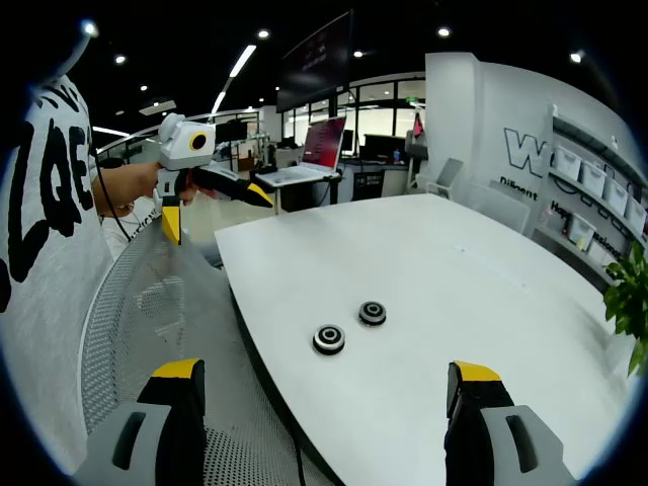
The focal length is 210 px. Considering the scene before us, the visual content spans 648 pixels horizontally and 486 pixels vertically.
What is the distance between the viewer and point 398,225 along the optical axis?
24.27 inches

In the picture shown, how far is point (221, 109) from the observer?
151.70 inches

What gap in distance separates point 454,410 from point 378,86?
468.1cm

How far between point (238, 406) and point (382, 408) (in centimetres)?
15.7

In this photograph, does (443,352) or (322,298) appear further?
(322,298)

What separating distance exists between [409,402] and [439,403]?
0.132 feet

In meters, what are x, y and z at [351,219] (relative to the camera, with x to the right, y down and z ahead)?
(0.078, -0.118, 0.633)

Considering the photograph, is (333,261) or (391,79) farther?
(391,79)

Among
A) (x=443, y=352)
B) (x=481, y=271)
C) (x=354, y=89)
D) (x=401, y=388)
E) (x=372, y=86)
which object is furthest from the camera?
(x=354, y=89)

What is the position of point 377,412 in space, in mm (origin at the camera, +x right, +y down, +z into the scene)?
(56, 167, 185)

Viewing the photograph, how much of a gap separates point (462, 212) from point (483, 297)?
63.6cm

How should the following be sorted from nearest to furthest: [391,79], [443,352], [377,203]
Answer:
[443,352], [377,203], [391,79]

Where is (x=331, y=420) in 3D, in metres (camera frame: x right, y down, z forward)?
(0.006, 0.170, 0.178)

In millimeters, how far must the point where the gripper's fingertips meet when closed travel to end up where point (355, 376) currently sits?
132

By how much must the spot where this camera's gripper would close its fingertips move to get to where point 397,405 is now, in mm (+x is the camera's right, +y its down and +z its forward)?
(76, 103, 65)

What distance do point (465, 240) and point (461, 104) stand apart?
6.583 ft

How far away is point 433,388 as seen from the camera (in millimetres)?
204

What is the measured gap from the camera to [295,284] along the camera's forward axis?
36.9cm

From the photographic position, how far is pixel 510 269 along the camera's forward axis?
0.43 m

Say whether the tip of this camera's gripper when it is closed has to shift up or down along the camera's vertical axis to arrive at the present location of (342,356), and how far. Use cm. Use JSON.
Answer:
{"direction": "down", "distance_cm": 6.2}

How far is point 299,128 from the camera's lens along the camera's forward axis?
4.58 metres

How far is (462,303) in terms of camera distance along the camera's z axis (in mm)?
330

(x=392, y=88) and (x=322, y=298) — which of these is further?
(x=392, y=88)

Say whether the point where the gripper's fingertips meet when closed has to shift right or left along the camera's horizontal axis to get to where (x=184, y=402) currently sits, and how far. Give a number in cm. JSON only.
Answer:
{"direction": "left", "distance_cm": 5.8}

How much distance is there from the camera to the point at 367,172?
6.964 feet

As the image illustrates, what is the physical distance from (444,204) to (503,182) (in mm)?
1249

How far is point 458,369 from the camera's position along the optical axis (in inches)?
3.37
